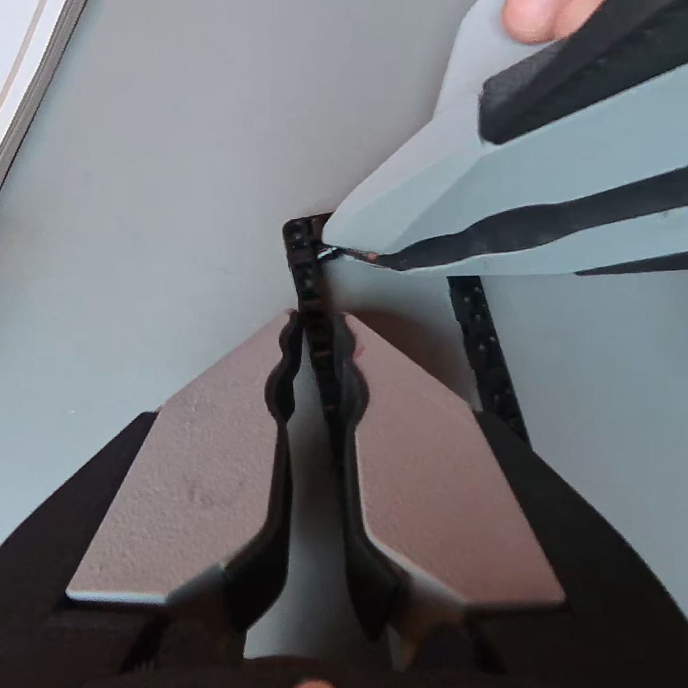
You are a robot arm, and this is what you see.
Input: camera to the grey desk seen at [240, 28] distance pls
Output: 7.0 in
Input: What's the depth of pixel [87, 553] in this frame?
Output: 2.6 in
Input: Tell me how far into the scene pixel [491, 62] sits, measured from the camera.
Output: 4.6 in
Input: distance camera pixel [587, 311]
Output: 6.5 in
